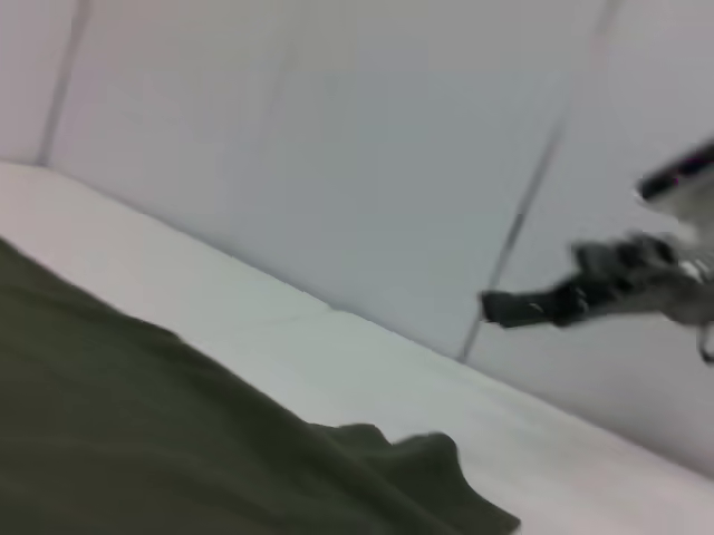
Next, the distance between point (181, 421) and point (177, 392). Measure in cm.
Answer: Around 4.6 cm
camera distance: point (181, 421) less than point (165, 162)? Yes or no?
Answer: Yes
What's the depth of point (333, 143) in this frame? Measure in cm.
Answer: Around 92.9 cm
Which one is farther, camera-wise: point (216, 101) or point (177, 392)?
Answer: Point (216, 101)
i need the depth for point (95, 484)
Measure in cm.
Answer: Around 38.4 cm
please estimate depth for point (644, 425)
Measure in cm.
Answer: Around 78.4 cm
